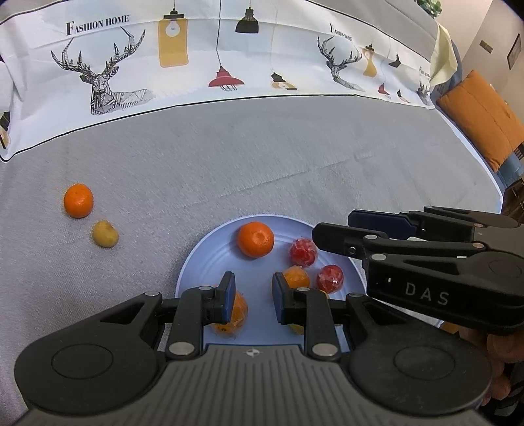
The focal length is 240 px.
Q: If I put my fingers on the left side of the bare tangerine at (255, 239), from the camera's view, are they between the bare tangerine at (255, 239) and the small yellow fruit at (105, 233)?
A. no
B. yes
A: B
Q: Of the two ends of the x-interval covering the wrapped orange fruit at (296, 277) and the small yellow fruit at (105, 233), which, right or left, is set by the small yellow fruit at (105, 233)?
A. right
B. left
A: B
